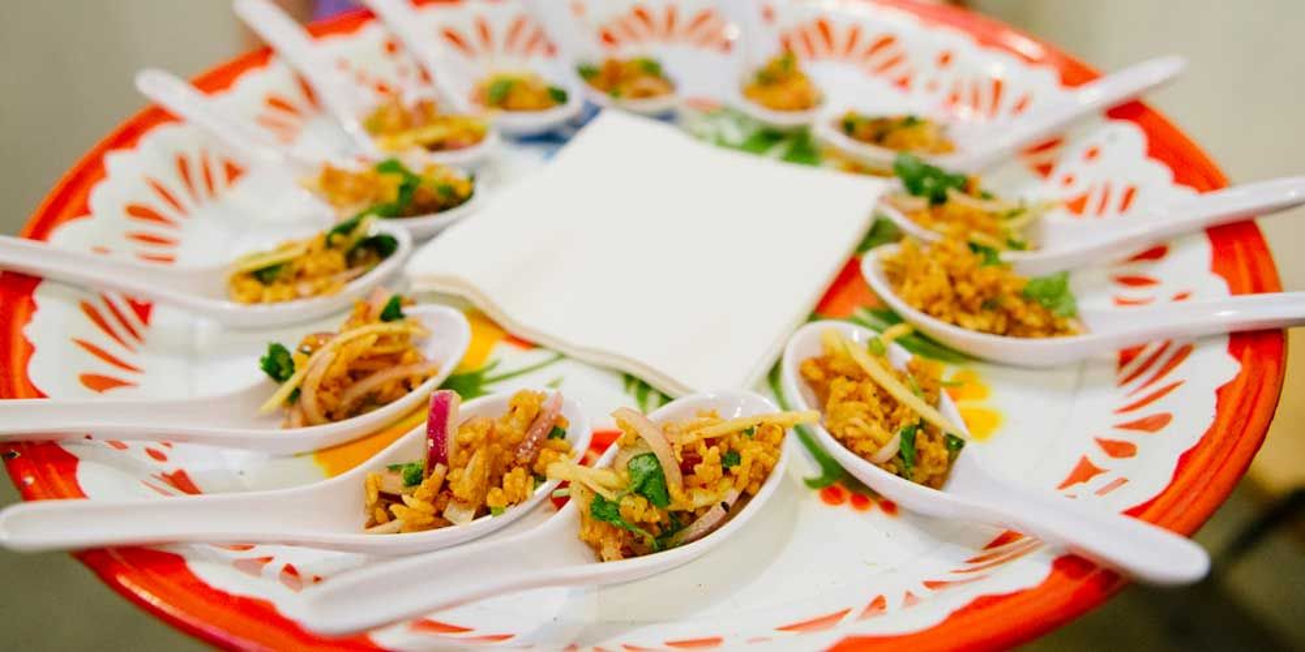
The white ceramic spoon at (x=520, y=552) and the white paper napkin at (x=654, y=252): which is further from the camera?
the white paper napkin
Measure the white ceramic spoon at (x=520, y=552) for me, longest side. A rough figure will do. Say it as you would aloud.
eleven centimetres
How distant is the white paper napkin at (x=654, y=252) from the white ceramic spoon at (x=520, y=552)? A rough figure will do. Say it as you would aloud.
fourteen centimetres
